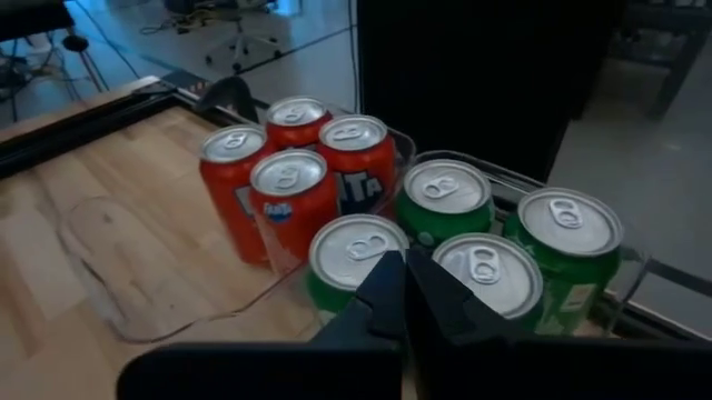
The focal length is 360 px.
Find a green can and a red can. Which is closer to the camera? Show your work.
Green can: at (564, 227), depth ≈ 20.9 cm
Red can: at (238, 146), depth ≈ 29.5 cm
Compare the depths: 20.9 < 29.5
Closer: green can
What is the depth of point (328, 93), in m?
2.488
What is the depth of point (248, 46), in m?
3.234
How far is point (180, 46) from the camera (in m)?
3.341
